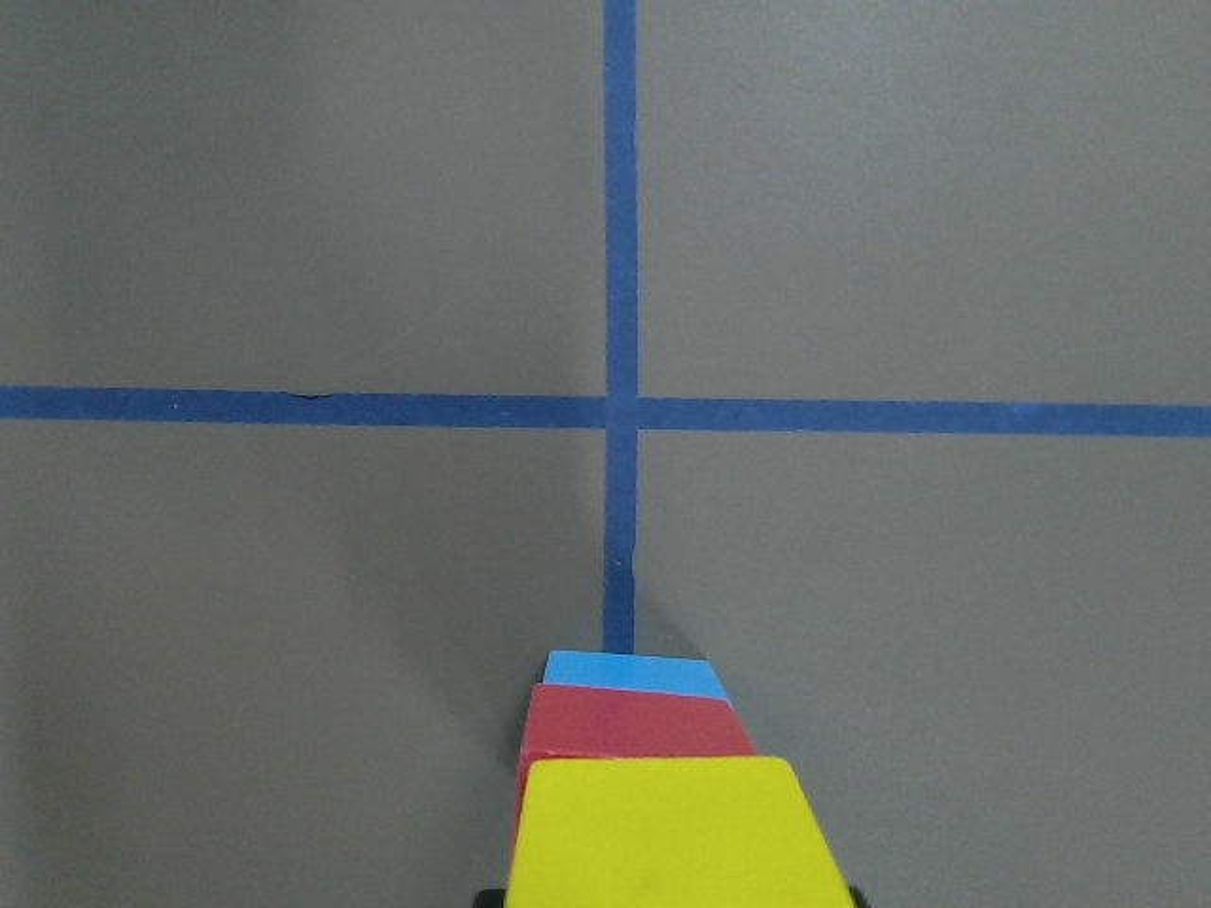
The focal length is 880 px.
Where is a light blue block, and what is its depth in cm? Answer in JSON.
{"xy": [636, 672], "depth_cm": 25.3}
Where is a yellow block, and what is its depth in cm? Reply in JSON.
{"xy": [665, 833], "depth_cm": 14.9}
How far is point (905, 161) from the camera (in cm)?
27.6
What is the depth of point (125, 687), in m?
0.273
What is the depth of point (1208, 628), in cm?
28.0
